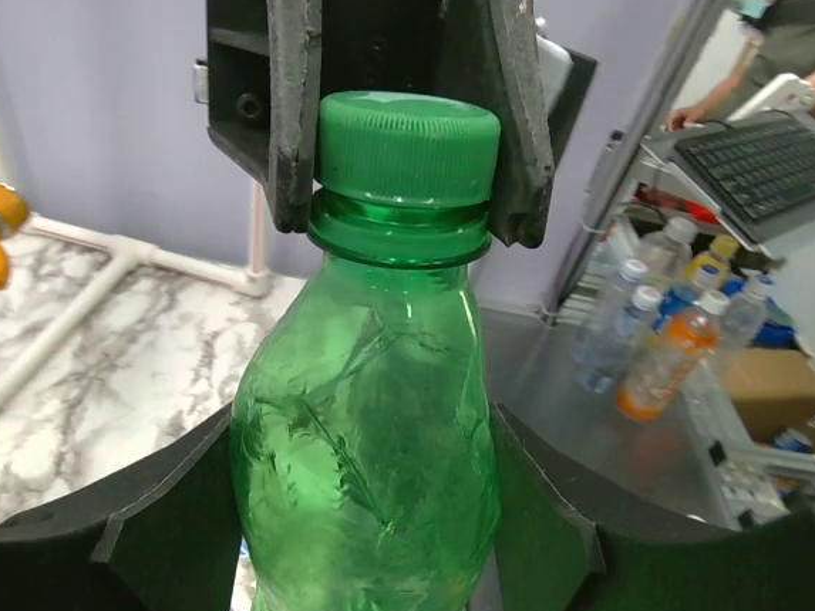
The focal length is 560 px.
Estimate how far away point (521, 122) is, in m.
0.09
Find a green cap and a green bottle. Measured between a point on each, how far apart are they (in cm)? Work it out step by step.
Green cap: at (394, 148), depth ≈ 8.3 cm
Green bottle: at (363, 451), depth ≈ 10.3 cm
Gap across the image ≈ 4.9 cm
Depth gap = 10.3 - 8.3 = 2.0 cm
Straight-line distance = sqrt(gap across the image^2 + depth gap^2) = sqrt(4.9^2 + 2.0^2) = 5.3 cm
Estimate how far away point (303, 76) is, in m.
0.08
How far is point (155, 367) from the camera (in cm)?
71.5
